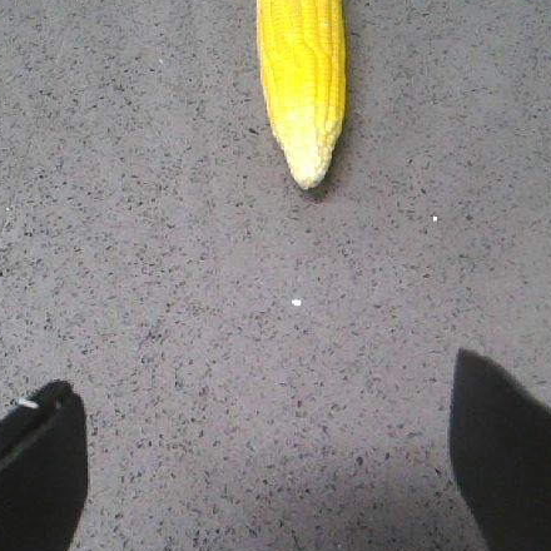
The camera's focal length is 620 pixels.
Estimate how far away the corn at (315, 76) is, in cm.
33.6
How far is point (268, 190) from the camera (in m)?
0.327
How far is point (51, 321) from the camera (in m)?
0.285
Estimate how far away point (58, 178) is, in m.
0.330
